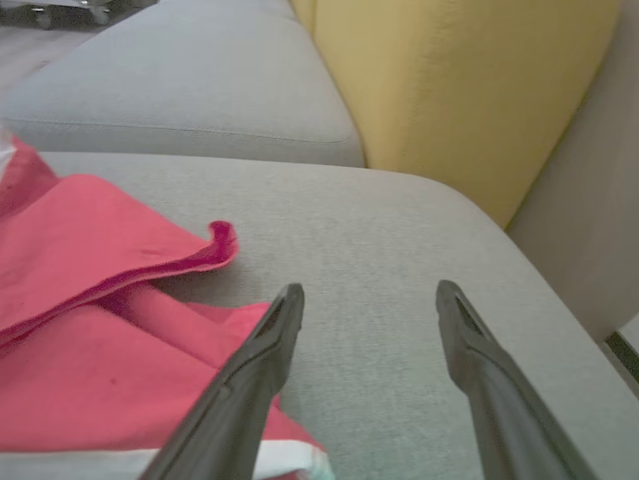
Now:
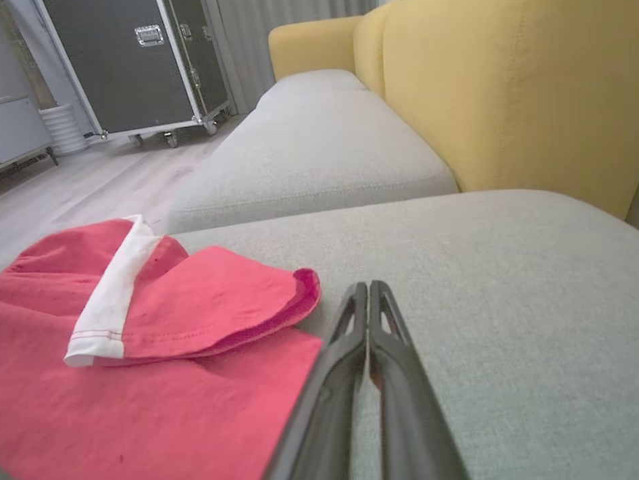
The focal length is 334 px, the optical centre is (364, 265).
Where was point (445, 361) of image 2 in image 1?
hidden
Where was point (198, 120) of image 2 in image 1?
[82, 1]
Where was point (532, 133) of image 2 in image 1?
[443, 119]
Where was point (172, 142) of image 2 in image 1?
[43, 22]
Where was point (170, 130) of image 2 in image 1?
[42, 5]
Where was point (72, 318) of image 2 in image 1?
out of view
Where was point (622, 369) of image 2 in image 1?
[456, 400]
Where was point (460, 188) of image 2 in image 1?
[366, 161]
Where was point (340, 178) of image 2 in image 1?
[229, 117]
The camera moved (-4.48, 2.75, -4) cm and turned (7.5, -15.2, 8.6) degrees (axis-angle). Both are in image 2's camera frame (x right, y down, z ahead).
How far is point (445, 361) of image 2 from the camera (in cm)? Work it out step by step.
Match in image 1: hidden, so can't triangulate
Depth by eye ≈ 21.9 cm
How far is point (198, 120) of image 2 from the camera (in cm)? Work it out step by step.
Match in image 1: (82, 1)
Lens distortion: too large to triangulate
Depth by eye ≈ 230.2 cm
